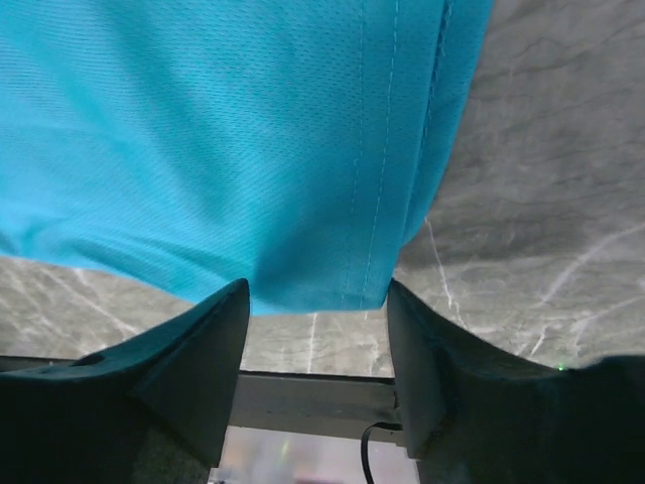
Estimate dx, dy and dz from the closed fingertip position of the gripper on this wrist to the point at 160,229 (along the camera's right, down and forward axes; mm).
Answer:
(-62, -23, 7)

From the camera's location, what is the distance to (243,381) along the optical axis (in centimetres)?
28.6

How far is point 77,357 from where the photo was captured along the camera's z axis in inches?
12.78

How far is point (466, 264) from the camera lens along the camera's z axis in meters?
0.147

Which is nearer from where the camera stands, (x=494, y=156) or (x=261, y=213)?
(x=494, y=156)

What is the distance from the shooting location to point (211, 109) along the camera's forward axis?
11.1 centimetres

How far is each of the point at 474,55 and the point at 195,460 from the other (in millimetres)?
113

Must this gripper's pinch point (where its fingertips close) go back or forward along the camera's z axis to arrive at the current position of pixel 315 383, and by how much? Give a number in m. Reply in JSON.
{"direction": "forward", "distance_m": 0.115}

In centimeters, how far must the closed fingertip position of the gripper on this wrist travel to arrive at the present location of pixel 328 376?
12.6

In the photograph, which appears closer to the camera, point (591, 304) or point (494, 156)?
point (494, 156)

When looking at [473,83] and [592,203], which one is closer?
[473,83]

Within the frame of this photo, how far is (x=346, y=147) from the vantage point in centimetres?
11.1

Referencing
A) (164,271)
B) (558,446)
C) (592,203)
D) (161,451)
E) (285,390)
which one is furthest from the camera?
(285,390)

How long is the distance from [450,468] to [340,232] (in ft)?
0.258

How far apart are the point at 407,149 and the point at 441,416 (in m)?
0.067

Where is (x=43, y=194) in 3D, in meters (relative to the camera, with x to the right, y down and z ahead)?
(-0.114, -0.018, 0.156)

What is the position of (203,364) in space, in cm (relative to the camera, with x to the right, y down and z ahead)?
(-3.1, 3.0, 9.6)

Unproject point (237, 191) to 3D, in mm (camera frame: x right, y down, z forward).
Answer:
(-31, -16, 132)

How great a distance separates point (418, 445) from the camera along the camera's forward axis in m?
0.094

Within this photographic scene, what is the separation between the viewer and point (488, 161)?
0.366 ft

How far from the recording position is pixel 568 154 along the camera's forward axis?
10.5 cm

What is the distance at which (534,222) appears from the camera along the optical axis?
12.5 cm

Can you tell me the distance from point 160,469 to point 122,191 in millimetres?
102

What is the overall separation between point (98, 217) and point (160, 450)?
4.56 inches

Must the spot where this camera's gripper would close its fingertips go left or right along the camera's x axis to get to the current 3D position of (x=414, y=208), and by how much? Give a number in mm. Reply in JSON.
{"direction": "right", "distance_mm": 32}

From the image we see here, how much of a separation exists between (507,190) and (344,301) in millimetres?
75

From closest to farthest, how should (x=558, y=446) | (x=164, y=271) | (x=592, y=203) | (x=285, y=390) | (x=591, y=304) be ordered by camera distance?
1. (x=558, y=446)
2. (x=592, y=203)
3. (x=591, y=304)
4. (x=164, y=271)
5. (x=285, y=390)
